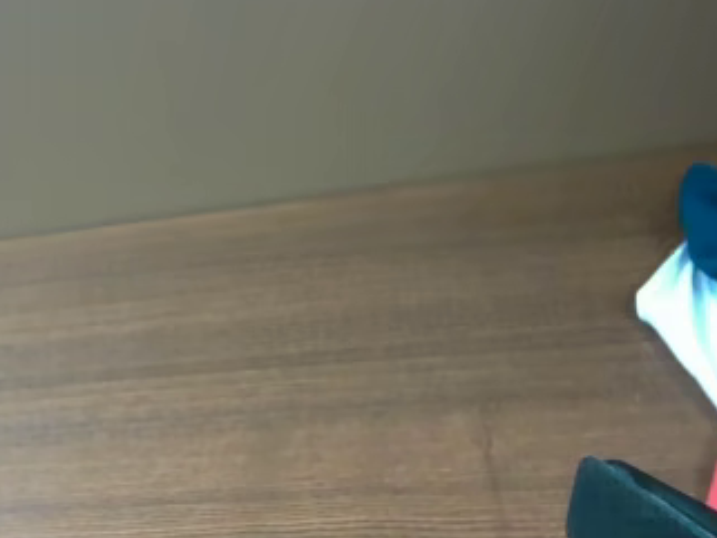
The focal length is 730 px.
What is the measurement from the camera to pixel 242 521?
331mm

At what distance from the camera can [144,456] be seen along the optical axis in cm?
37.0

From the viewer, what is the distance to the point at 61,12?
52.3cm

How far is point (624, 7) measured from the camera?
0.57 m

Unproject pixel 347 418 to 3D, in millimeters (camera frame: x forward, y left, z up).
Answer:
(385, 7, -77)

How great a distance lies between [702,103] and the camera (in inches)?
24.34

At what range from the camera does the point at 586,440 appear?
1.185 ft

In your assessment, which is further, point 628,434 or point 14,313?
point 14,313

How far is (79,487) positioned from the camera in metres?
0.35

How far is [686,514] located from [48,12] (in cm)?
56.4

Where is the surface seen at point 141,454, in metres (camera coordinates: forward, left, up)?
(0.372, 0.114, -0.097)

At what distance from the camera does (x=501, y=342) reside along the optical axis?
43.0cm

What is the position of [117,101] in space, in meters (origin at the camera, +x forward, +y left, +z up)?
(0.566, 0.198, 0.137)

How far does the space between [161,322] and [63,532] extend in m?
0.17

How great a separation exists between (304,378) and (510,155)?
1.001 feet

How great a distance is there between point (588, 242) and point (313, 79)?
0.24 metres

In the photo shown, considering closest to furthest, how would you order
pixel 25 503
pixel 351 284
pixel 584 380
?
pixel 25 503, pixel 584 380, pixel 351 284

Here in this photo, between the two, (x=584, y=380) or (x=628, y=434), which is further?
(x=584, y=380)

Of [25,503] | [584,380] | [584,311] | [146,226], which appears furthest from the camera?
[146,226]

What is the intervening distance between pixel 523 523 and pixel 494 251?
23.0 centimetres

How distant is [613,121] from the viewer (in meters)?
0.62

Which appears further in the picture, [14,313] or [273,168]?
[273,168]

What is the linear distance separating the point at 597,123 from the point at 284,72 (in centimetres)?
25.8
